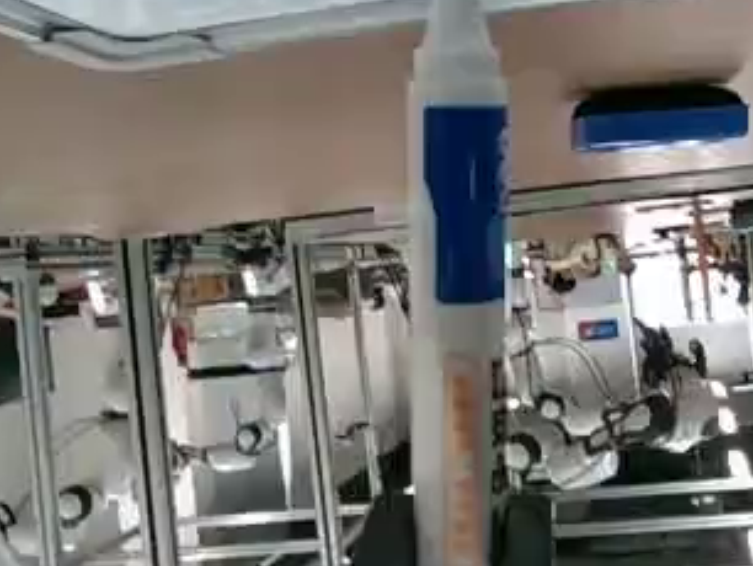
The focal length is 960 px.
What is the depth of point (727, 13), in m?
0.416
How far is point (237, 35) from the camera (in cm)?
32.6
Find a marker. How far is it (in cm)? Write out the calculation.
Location: (456, 367)
Opposite edges: (414, 339), (503, 339)
Apparent span = 503 - 414 = 89 px
Physical span ~ 1.3 cm
Distance = focal length * physical span / apparent span = 960 * 1.3 / 89 = 14.0 cm
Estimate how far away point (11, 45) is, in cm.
33.7
